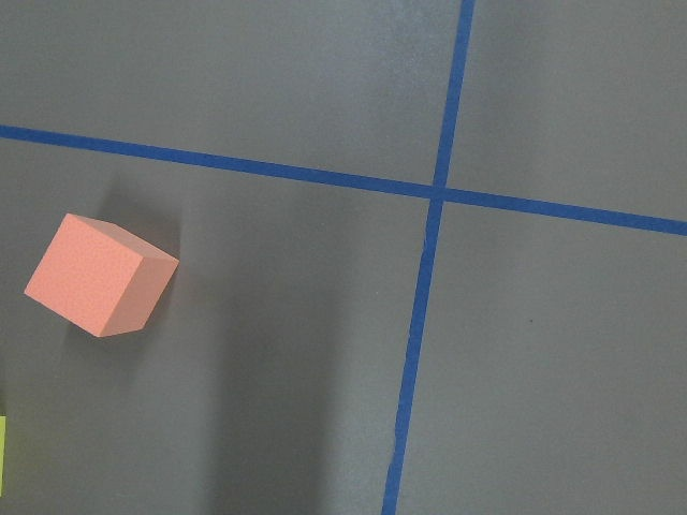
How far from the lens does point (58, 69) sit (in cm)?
39.6

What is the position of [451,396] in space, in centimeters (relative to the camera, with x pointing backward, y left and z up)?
(-36.8, -8.0, -10.5)

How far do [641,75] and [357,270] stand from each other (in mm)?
258

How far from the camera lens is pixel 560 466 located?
36.1cm

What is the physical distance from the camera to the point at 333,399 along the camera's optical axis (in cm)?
37.2

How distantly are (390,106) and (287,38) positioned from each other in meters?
0.097

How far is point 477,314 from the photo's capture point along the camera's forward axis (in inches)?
14.52

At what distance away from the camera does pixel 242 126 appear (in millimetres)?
385

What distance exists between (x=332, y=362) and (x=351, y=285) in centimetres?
5.9

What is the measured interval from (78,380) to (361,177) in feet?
0.884

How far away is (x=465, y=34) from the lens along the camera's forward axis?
37.8cm

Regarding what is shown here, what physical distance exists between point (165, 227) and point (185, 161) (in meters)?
0.054

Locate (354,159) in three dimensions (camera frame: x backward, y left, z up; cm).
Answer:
(-37.9, -0.8, 7.4)

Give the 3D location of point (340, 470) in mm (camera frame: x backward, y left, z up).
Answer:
(-370, 2, -161)

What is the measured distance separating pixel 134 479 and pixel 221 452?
71 millimetres

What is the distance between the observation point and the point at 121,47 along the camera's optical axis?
39.3 centimetres

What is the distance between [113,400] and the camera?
38.2 cm

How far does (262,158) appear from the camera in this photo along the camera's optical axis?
15.08 inches
